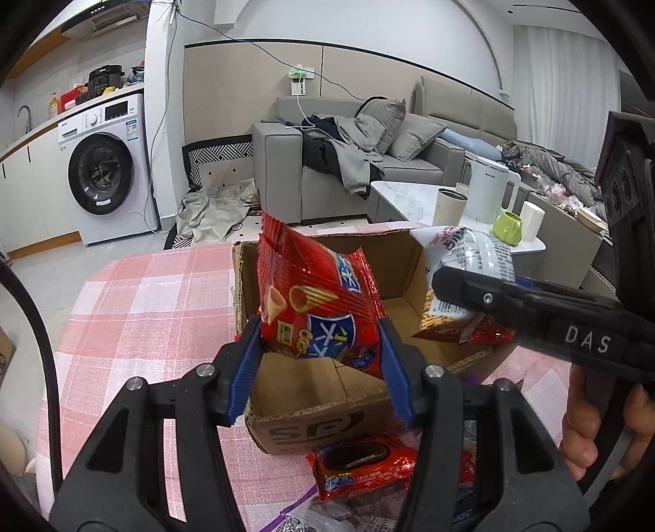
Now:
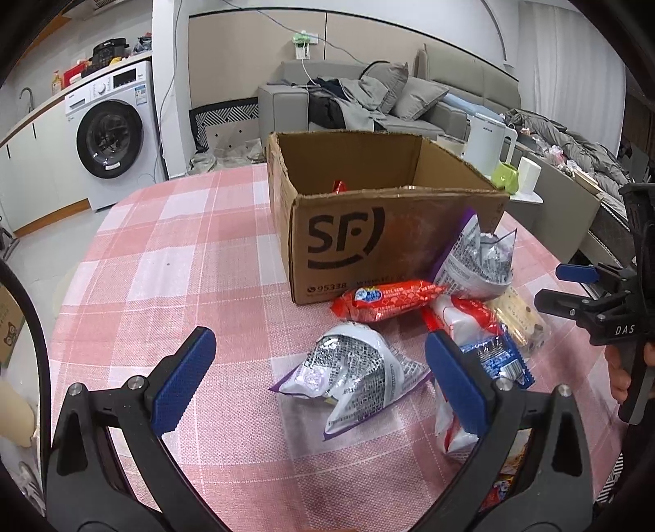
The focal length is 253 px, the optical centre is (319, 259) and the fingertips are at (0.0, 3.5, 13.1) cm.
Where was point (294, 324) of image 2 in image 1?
[267, 473]
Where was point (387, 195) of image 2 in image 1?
[368, 402]
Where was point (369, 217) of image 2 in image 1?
[344, 419]
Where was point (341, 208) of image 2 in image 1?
[308, 421]
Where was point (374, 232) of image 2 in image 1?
[352, 422]
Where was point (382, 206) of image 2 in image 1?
[361, 410]
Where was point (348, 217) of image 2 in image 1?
[317, 424]
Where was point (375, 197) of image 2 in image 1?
[352, 407]
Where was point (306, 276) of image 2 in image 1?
[275, 448]
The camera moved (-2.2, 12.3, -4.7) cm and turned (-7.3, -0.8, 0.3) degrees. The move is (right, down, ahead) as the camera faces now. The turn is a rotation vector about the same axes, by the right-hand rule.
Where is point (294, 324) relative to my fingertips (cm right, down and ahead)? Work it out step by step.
Same point in image 1: (267, 473)
Lens distortion: too large to triangulate
Estimated depth ≈ 26.0 cm
Right of the camera ≈ -2.6 cm
Down from the camera ≈ 6.9 cm
Offset = (right, down, depth) − fingertips = (-2.6, 6.9, 26.0) − (0.0, 3.5, 13.1) = (-2.6, 3.4, 12.9) cm
Would closing now pinch that exact spot? no
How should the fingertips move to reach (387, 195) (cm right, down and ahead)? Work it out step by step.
Same point in image 1: (368, 402)
Lens distortion: too large to triangulate
Estimated depth ≈ 19.4 cm
Right of the camera ≈ 5.5 cm
Down from the camera ≈ -5.1 cm
Offset = (right, down, depth) − fingertips = (5.5, -5.1, 19.4) − (0.0, 3.5, 13.1) = (5.5, -8.6, 6.3) cm
Would closing now pinch that exact spot? no
